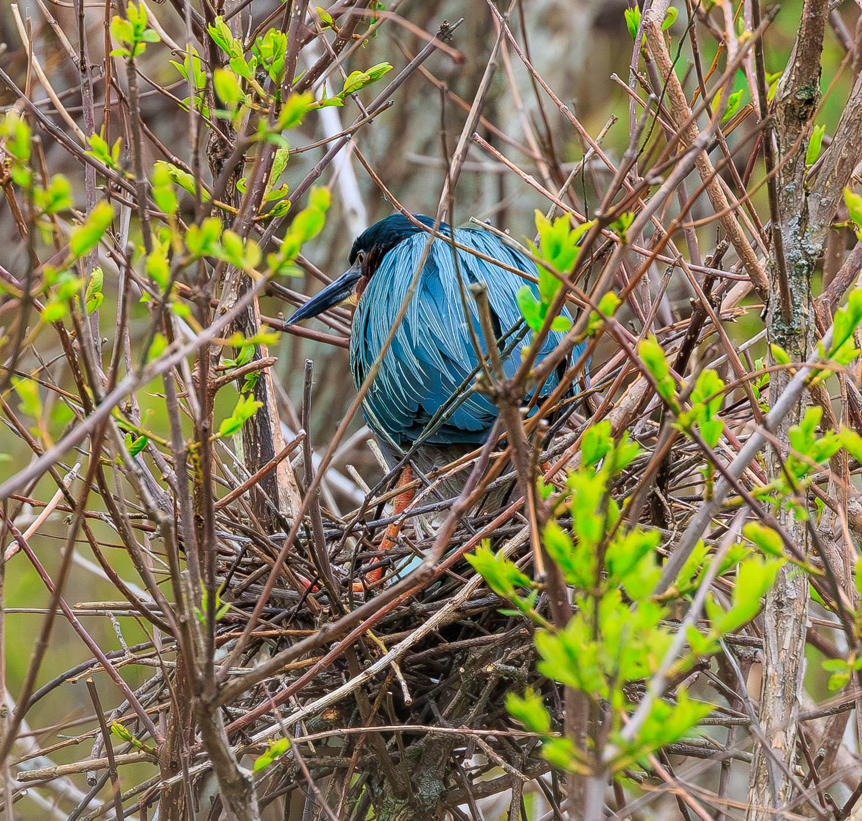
breadth of the green heron at (429,336) ... 14.4 centimetres
